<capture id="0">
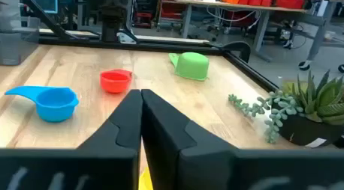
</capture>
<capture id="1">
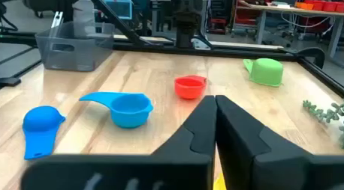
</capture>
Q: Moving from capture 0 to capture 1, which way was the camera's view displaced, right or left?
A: left
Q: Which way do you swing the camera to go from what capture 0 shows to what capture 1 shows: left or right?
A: left
